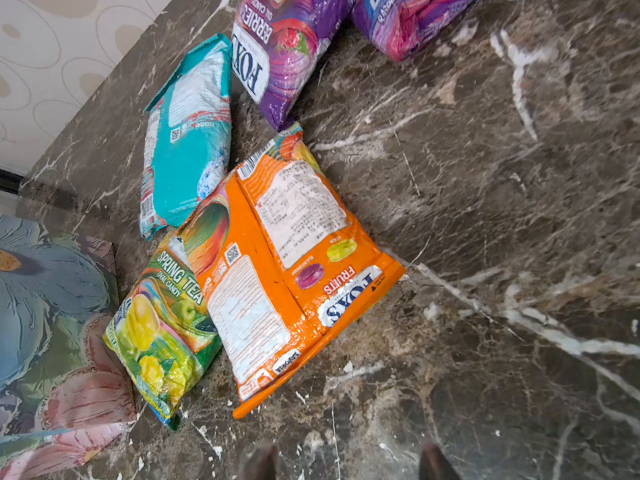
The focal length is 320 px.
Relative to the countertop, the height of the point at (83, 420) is 4 centimeters.
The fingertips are 9 centimeters off the countertop.
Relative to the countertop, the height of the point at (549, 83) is 0 centimeters.
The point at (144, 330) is 4 centimeters above the countertop.
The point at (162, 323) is 4 centimeters above the countertop.
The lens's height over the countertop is 18 centimeters.
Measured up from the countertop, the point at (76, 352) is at 5 centimeters.
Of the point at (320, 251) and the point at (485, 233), the point at (485, 233) is lower.
